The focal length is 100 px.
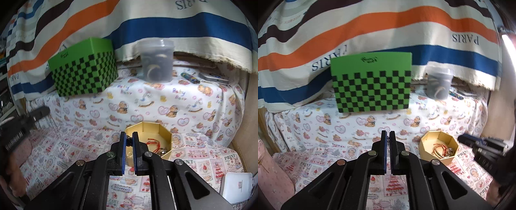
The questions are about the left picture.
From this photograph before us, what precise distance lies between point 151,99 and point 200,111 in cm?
13.7

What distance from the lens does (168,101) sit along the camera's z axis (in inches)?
8.74

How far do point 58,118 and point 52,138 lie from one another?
10.1cm

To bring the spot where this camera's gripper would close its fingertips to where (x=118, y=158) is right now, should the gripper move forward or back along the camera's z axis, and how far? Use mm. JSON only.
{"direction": "back", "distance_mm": 54}

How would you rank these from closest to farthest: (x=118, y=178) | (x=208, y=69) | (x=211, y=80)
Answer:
(x=118, y=178) < (x=211, y=80) < (x=208, y=69)

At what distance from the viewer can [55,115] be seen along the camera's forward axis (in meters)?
0.356

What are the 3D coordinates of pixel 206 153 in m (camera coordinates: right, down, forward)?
(0.203, 0.115, 0.180)

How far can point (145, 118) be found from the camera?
10.37 inches

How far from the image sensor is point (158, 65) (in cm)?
20.2

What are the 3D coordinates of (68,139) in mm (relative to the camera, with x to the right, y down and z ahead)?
(-209, 105, 283)

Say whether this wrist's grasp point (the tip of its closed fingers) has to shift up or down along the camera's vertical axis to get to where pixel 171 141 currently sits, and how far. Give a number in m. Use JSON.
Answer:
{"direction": "down", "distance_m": 0.038}

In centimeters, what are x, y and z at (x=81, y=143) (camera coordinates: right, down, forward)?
(-14.7, 10.6, 26.9)

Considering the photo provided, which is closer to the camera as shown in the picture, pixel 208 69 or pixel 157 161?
pixel 157 161

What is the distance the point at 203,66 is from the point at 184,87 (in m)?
0.166

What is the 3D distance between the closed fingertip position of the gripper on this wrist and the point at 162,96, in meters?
0.134

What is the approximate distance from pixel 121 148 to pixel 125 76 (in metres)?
0.264

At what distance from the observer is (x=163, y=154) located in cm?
19.7

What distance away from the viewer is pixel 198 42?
160 mm

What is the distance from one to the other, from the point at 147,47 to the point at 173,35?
11.8 cm

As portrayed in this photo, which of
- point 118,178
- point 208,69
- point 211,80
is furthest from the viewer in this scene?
point 208,69

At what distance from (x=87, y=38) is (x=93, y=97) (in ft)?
0.519

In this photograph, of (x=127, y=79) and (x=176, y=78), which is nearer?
(x=176, y=78)

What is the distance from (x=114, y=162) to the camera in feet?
0.240

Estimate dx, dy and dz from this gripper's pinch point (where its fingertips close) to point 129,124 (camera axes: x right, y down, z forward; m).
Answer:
(0.001, 0.008, 0.156)

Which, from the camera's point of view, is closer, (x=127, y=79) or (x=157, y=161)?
(x=157, y=161)

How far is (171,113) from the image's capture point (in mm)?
239

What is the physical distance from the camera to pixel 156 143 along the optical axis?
0.790ft
